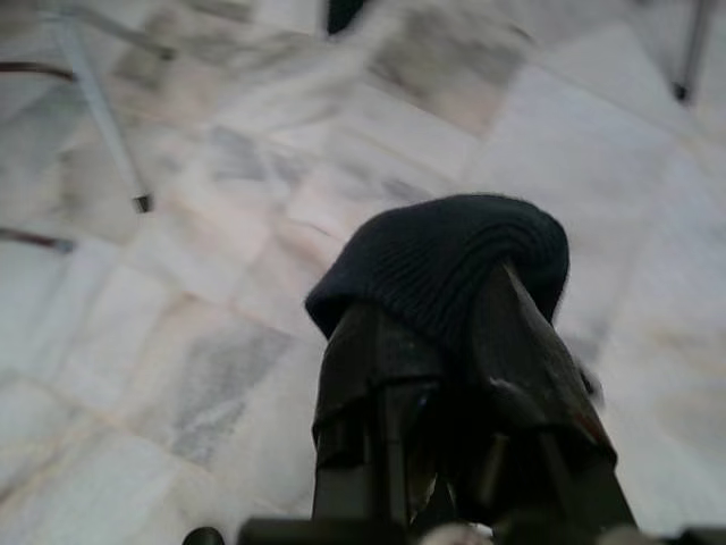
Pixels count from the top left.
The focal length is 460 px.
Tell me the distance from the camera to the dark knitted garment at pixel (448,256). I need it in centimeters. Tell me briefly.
Its depth is about 6.8 centimeters.
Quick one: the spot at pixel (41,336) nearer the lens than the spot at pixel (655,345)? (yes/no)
No
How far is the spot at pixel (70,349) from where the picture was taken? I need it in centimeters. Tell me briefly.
Roughly 84.9 centimeters from the viewpoint.
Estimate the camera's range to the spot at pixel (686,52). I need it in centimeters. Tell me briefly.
Approximately 83.2 centimeters.
